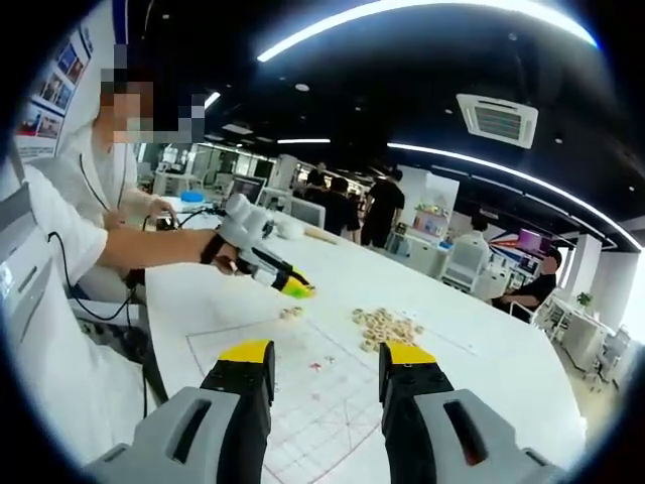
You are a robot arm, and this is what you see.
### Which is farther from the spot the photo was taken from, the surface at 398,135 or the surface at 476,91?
surface at 398,135

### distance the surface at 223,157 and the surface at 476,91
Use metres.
5.39

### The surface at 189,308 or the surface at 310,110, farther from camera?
surface at 310,110

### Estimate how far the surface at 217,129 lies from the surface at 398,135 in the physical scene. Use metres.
4.41

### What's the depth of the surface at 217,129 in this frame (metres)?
4.45

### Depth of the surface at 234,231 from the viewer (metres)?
0.31

